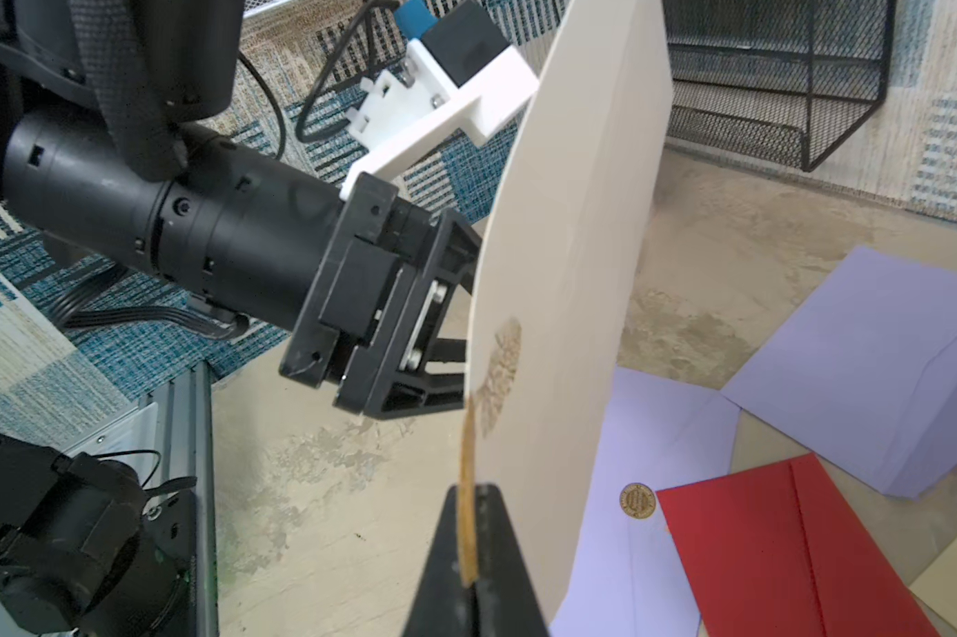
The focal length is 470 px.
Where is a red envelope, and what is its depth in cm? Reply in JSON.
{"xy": [807, 605], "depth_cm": 26.9}
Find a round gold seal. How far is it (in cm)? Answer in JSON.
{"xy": [637, 496], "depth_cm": 34.2}
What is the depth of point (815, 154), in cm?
45.8
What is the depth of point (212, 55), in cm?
13.2
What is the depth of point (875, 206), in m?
0.492
